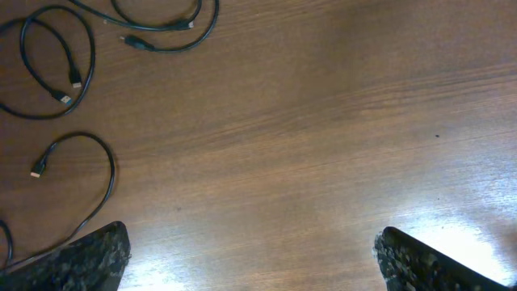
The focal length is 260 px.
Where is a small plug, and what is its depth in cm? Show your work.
Position in the image: (133, 40)
Opposite edges: (122, 36), (153, 50)
Apparent size = sqrt((153 - 122)**2 + (50 - 36)**2) = 34 px
True size ~ 5.6 cm
Depth = focal length * true size / apparent size = 260 * 5.6 / 34 = 42.8 cm
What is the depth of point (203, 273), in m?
0.45
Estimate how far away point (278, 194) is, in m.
0.43
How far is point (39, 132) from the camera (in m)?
0.45
